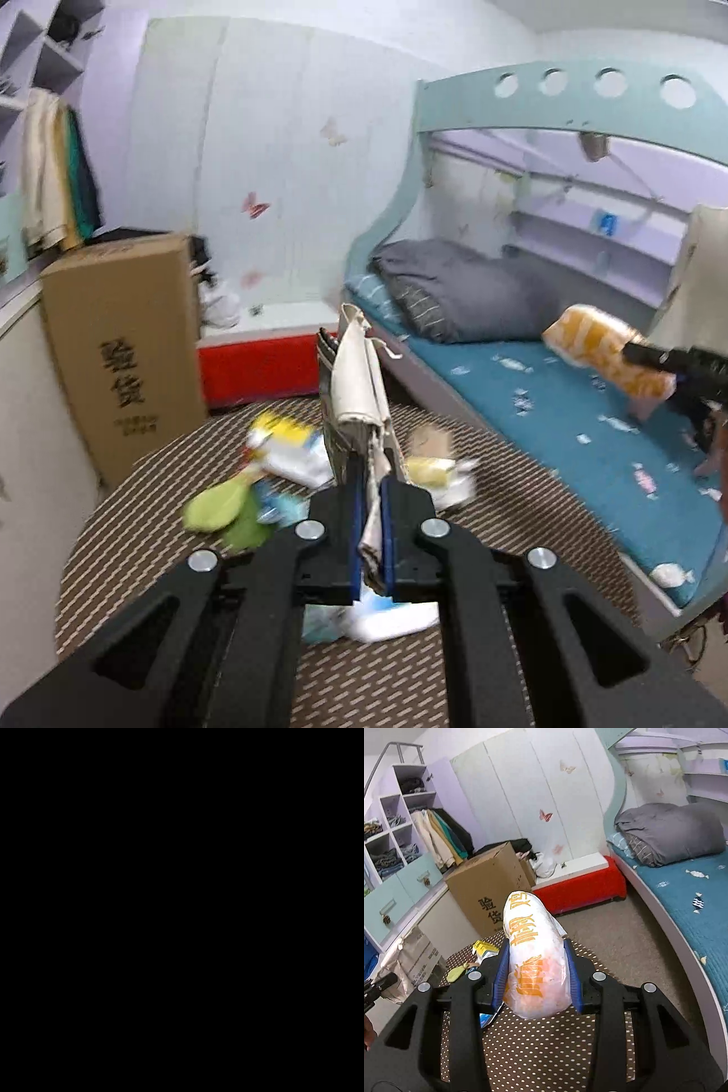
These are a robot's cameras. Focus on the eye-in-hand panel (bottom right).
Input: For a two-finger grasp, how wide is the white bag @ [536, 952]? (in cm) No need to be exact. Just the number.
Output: 3
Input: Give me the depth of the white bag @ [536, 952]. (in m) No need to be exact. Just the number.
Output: 0.09
